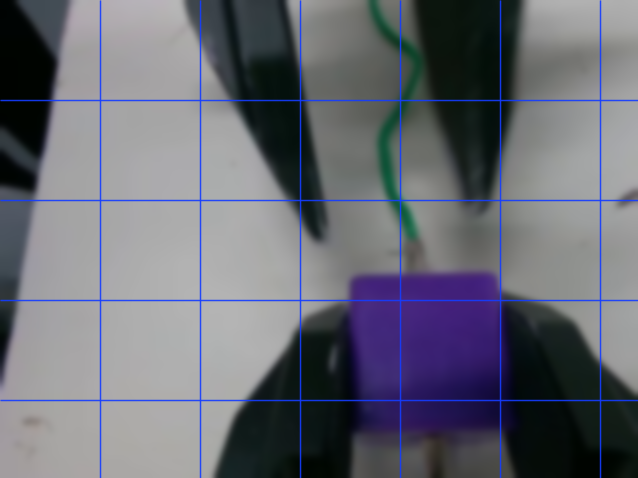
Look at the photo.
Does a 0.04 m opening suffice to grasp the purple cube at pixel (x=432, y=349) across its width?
yes
